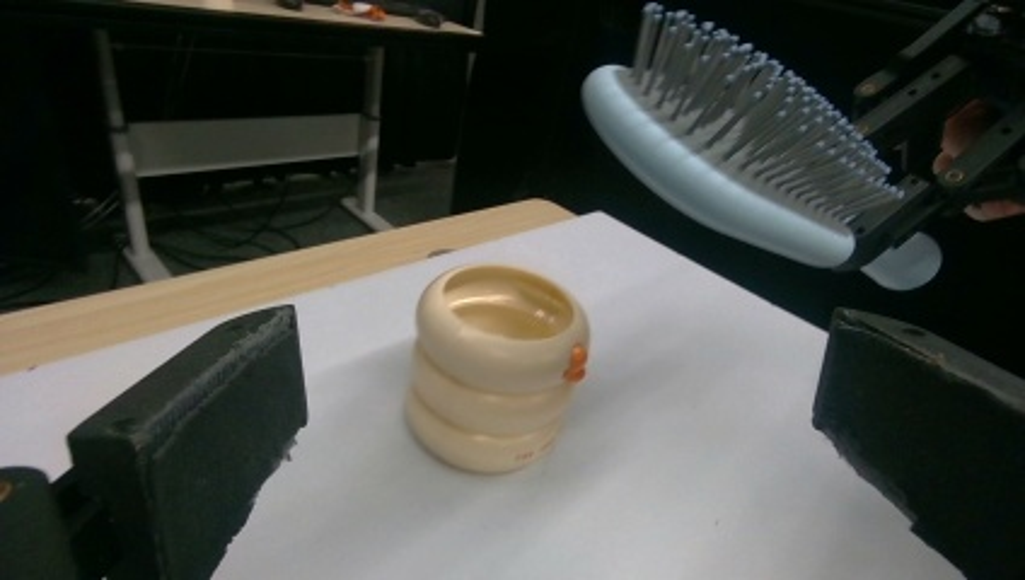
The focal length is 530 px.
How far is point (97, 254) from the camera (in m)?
1.490
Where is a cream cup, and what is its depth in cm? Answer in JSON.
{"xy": [501, 366], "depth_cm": 27.2}
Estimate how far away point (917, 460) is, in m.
0.070
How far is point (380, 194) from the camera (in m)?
2.161
